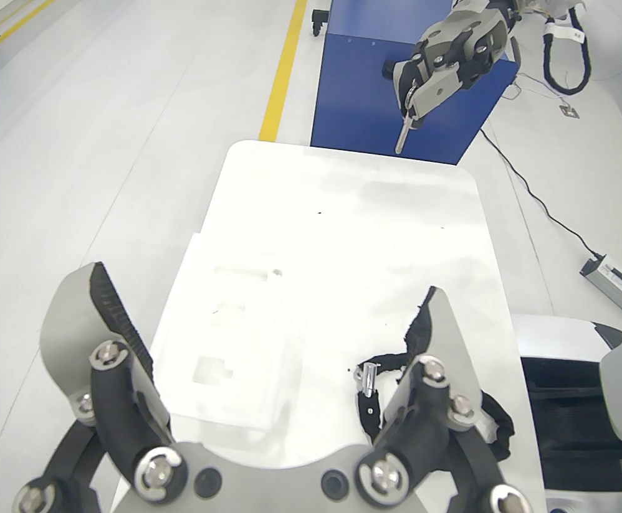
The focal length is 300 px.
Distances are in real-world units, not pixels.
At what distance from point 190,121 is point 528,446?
6.328 feet

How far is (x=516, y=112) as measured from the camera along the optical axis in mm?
2133

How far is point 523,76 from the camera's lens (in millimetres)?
2418

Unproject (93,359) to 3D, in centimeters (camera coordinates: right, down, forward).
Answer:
(-5.7, 2.7, 7.0)

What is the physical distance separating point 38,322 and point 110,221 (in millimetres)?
514

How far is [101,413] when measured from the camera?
6.3cm

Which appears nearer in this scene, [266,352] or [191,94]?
[266,352]

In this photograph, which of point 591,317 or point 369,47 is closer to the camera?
point 369,47

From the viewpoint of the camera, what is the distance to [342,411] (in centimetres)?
43.8

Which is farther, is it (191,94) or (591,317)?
(191,94)

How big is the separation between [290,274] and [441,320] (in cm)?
41.8

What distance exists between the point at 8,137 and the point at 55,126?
0.907 feet

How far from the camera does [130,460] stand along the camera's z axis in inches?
2.26

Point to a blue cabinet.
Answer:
(386, 87)

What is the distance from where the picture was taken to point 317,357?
18.85 inches

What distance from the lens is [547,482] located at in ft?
2.113

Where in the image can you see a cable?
[541, 202]

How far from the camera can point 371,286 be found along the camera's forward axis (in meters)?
0.566

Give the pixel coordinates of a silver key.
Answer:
(403, 136)

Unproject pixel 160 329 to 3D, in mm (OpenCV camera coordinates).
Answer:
(-229, 111, 425)
